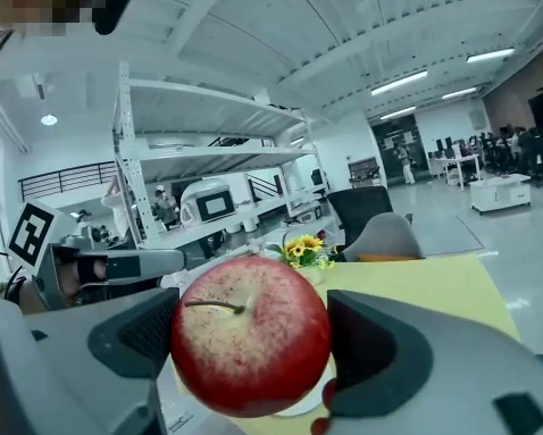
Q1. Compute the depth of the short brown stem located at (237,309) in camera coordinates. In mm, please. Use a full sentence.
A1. The estimated depth of the short brown stem located at (237,309) from the camera is 69 mm.

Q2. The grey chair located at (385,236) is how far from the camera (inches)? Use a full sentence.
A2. In camera coordinates, the grey chair located at (385,236) has a depth of 37.8 in.

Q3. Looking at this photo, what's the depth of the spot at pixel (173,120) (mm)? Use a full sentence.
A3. The spot at pixel (173,120) appears at a camera distance of 1087 mm.

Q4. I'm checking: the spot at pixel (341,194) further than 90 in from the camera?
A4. No

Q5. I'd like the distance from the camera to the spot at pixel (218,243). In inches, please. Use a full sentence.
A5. The spot at pixel (218,243) sits 159.1 in from the camera.

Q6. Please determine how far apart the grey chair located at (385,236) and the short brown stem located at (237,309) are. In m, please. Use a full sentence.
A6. The grey chair located at (385,236) and the short brown stem located at (237,309) sit about 1.139 m from each other.

